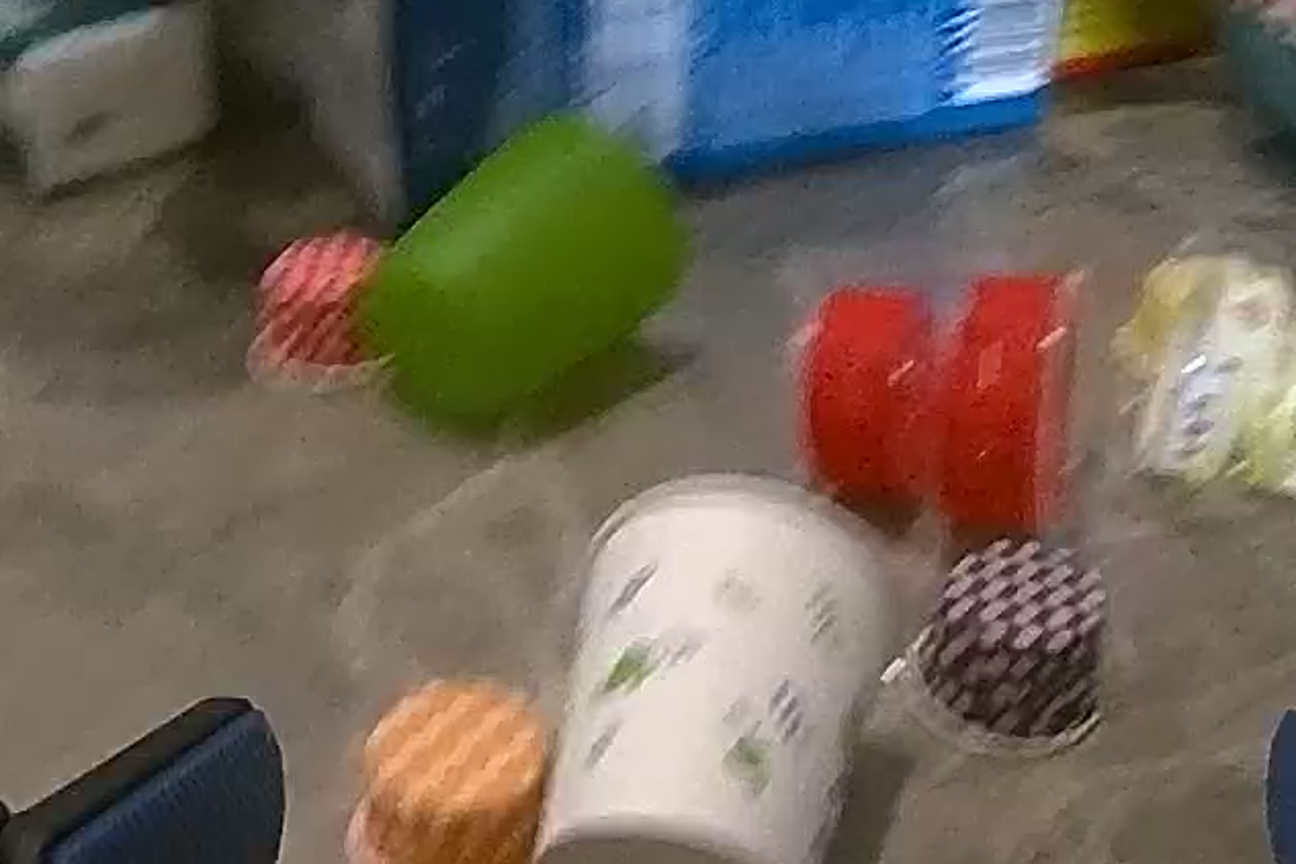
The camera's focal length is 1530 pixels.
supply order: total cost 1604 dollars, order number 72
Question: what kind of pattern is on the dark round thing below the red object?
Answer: it's covered in pale dots on a dark background.

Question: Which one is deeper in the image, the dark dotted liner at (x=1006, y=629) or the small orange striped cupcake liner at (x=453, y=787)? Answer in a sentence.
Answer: The dark dotted liner is further.

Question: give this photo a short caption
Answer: blurry tabletop with colorful odds and ends

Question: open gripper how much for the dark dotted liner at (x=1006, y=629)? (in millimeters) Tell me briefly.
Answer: 43 millimeters, roughly.

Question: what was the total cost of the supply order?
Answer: the total cost was 1604 dollars.

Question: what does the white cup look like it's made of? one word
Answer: paper

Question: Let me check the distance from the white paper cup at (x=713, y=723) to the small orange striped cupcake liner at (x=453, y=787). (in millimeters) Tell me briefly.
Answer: ~56 millimeters

